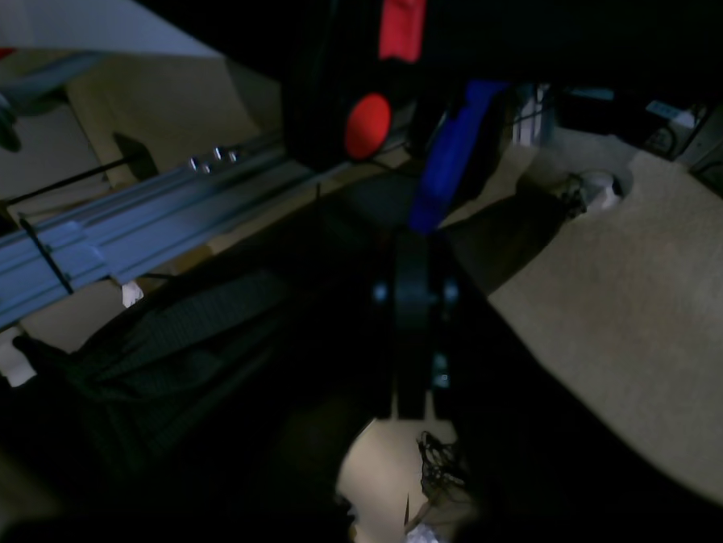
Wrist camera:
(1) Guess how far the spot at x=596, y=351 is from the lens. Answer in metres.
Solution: around 1.10 metres
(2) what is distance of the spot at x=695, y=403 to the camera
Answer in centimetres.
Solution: around 95 centimetres
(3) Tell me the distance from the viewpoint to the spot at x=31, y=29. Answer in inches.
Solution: around 17 inches
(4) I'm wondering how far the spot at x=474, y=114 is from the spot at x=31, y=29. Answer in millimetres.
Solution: around 447 millimetres
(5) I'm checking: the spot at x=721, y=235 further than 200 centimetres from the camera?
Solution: no
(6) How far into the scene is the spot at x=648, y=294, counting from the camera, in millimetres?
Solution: around 916 millimetres
